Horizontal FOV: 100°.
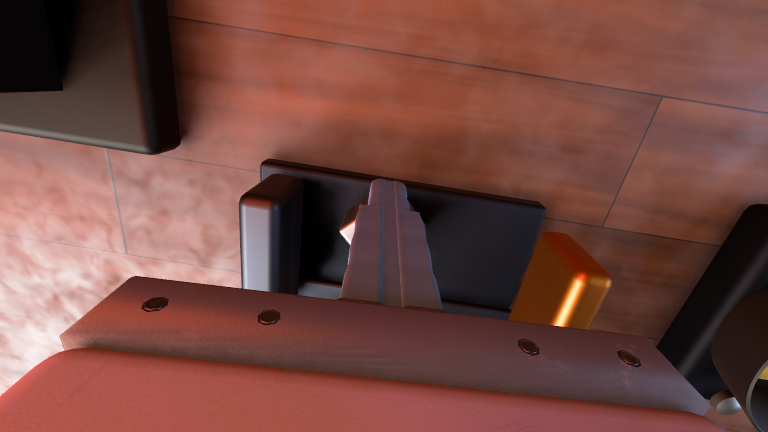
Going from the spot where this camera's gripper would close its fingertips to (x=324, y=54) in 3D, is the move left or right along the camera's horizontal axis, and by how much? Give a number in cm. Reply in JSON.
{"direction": "left", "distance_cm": 4.7}

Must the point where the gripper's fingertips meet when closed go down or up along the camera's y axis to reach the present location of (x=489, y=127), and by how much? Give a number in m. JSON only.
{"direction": "up", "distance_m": 0.059}

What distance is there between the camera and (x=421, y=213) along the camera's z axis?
0.890 ft

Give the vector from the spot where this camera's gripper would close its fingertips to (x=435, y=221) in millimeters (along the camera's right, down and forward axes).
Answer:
(42, 17, 65)

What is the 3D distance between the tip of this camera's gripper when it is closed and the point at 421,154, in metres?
0.079

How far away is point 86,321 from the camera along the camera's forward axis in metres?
0.062

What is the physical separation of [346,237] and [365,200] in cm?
3.7

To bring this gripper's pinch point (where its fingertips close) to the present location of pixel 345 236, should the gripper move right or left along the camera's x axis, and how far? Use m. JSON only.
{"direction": "left", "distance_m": 0.030}

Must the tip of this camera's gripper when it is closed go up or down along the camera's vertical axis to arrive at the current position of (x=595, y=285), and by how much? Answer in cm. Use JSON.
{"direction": "down", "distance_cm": 5.1}

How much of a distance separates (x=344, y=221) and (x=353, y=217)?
0.011 meters

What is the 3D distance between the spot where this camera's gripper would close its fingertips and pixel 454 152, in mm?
92

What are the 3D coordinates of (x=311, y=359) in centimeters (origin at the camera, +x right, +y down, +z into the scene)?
(-1.4, 2.8, 6.2)

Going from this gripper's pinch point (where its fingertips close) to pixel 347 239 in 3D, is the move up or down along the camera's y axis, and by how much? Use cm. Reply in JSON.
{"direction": "down", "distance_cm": 2.9}

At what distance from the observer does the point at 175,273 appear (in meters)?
0.334

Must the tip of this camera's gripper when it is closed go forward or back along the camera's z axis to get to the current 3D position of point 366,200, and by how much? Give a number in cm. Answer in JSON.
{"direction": "forward", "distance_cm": 5.0}

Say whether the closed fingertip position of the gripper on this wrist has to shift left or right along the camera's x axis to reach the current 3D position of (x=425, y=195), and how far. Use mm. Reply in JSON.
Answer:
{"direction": "right", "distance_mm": 33}

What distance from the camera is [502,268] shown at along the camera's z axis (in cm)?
28.7

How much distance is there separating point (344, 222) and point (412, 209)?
5.6 centimetres

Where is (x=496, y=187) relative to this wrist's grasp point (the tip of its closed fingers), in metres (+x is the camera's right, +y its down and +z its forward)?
(0.095, -0.013, 0.069)

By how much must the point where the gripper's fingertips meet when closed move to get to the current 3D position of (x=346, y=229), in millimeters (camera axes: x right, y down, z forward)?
(-29, 22, 29)
